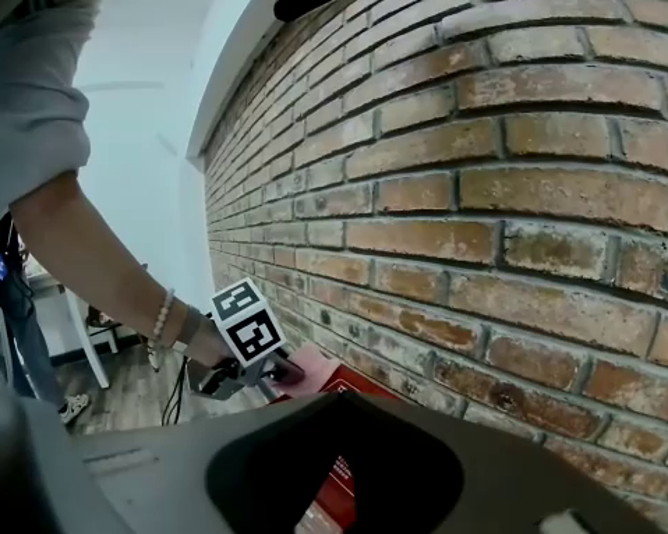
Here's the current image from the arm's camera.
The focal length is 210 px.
- relative depth the spot at (207, 149) wrt the spot at (324, 155) (m): 0.946
- camera depth of the spot at (166, 333) (m): 0.192
- Euclidean the spot at (166, 333)–the spot at (498, 389) (m): 0.400
- sensor-to-spot at (498, 389) distance (m): 0.191
- lens-to-spot at (168, 389) distance (m): 0.938
- range to the spot at (328, 126) (m): 0.376
- the spot at (300, 218) → the spot at (207, 149) length (m): 1.424
